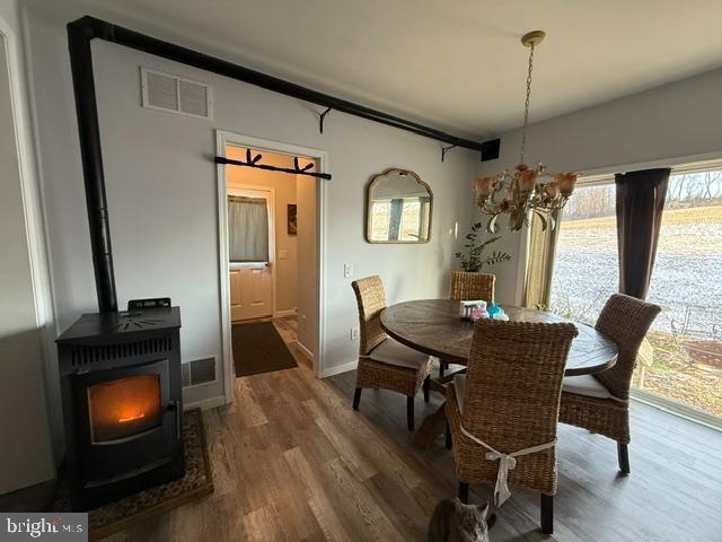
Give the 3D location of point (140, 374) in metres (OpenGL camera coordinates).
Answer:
(-1.05, -0.49, -1.39)

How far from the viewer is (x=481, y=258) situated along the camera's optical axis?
3.64 m

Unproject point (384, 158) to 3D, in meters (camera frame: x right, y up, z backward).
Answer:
(0.23, 1.11, -2.90)

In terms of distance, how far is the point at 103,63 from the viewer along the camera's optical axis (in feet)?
5.65

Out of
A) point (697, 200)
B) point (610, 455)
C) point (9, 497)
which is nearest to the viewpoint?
point (9, 497)

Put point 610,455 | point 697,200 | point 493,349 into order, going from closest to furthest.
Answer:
point 493,349
point 610,455
point 697,200

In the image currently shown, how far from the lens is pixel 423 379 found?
2193 millimetres

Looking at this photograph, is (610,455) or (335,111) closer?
(610,455)

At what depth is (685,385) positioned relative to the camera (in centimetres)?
235

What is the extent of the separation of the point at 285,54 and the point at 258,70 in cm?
30

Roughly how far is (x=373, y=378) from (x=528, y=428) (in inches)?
42.8

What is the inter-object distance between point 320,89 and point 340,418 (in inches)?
103

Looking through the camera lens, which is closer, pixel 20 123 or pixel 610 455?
pixel 20 123

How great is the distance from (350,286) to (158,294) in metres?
1.56

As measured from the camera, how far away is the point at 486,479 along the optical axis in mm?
1350

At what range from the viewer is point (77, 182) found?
5.62ft

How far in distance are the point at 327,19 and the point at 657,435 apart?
3.47 metres

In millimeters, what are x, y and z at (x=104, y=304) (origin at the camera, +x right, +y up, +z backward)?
(-1448, -188, -1648)

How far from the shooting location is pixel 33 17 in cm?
155

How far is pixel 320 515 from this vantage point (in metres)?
1.42

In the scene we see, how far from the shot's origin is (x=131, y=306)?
174 cm

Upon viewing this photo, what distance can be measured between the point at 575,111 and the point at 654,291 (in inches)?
68.7

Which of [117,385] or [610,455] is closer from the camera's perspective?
[117,385]
